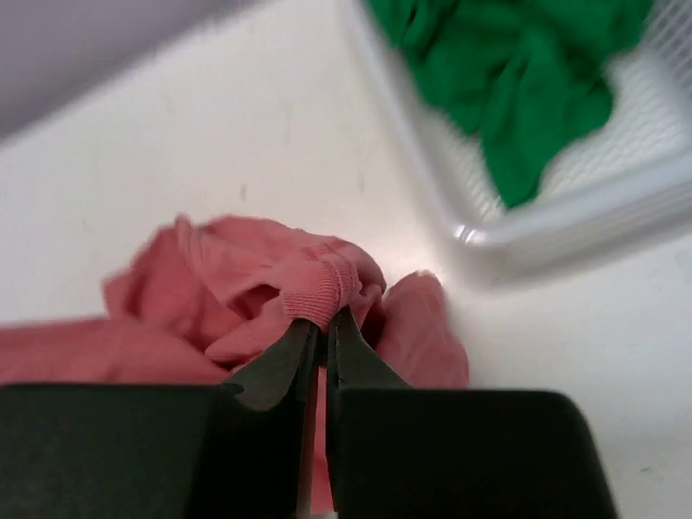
Which lies at the greater depth: point (295,381) or point (148,212)? point (148,212)
Of point (407,118) and point (570,218), which lies nearer to the camera? point (570,218)
For this image, is the camera closer to point (647,68) or not, when compared with point (240,138)? yes
From the camera, how far is point (636,122), in centimeters? Just the number. 35.5
